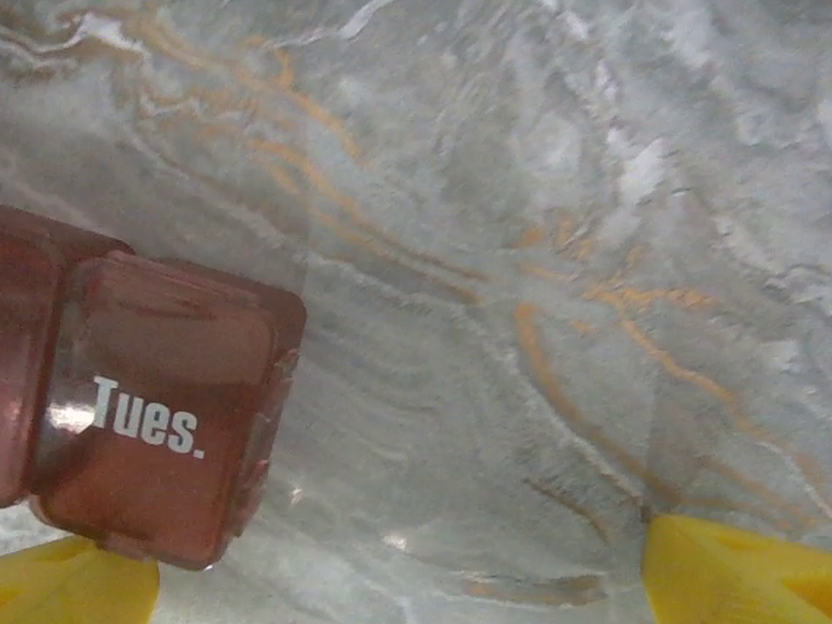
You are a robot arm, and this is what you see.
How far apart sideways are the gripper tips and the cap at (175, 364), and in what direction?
30 millimeters left.
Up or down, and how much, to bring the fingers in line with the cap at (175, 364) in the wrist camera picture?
36 millimeters up.
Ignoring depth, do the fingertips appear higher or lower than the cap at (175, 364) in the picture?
Lower.
